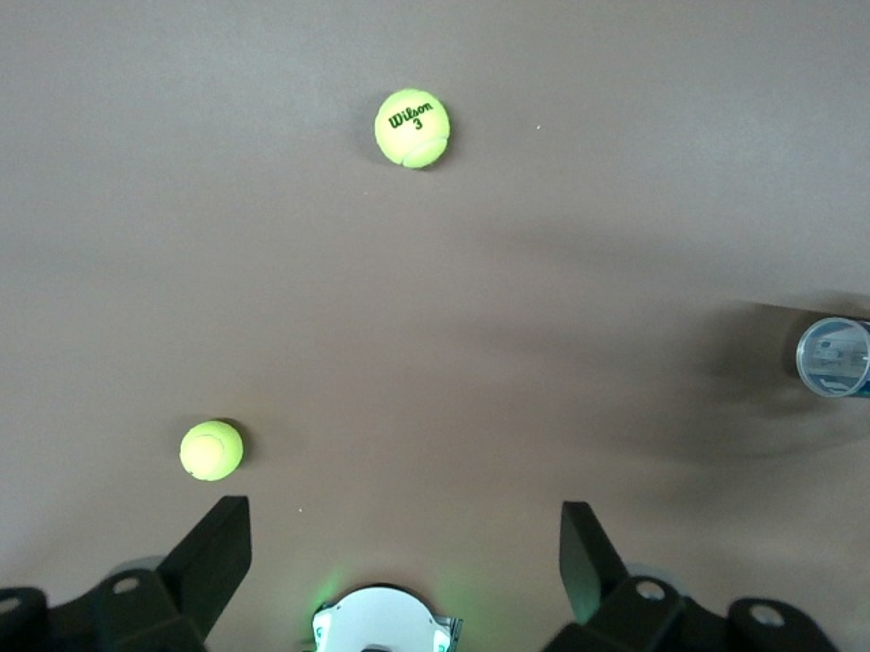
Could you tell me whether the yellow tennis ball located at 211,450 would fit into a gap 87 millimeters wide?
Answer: yes
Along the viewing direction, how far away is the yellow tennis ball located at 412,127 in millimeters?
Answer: 461
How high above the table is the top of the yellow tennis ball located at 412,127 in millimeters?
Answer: 62
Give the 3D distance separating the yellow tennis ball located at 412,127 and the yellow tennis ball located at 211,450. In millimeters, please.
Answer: 406
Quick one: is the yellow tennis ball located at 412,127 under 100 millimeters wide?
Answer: yes
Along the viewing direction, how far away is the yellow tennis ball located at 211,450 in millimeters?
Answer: 584
